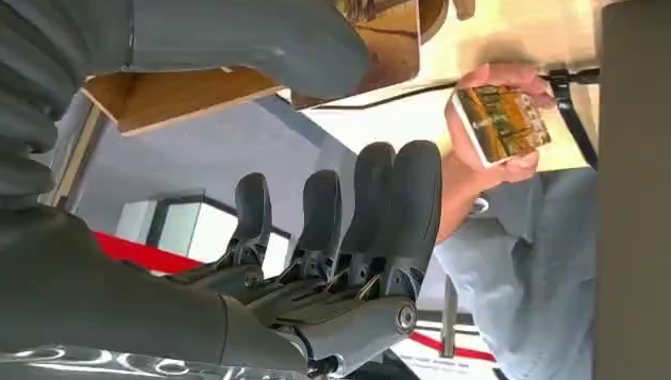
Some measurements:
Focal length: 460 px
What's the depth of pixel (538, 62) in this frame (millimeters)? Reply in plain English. Pixel (538, 62) appears at a camera distance of 415mm.
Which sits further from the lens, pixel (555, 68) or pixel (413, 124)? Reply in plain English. Between pixel (555, 68) and pixel (413, 124), the one that lies farther from the camera is pixel (413, 124).
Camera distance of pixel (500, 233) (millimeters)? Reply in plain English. The camera is separated from pixel (500, 233) by 726mm.
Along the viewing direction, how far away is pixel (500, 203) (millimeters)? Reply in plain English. Pixel (500, 203) appears at a camera distance of 832mm.
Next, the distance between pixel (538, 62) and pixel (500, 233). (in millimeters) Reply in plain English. Between pixel (538, 62) and pixel (500, 233), the distance is 372mm.
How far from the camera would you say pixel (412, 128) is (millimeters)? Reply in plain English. Pixel (412, 128) appears at a camera distance of 572mm.
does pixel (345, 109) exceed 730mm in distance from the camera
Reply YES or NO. NO.
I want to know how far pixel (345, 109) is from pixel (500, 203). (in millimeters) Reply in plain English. From pixel (345, 109) to pixel (500, 203) it is 430mm.
